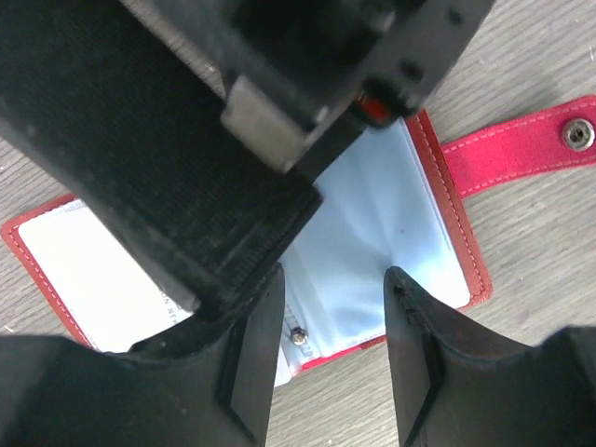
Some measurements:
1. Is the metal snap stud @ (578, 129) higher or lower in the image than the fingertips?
Higher.
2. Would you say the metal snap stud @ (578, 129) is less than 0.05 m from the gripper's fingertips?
No.
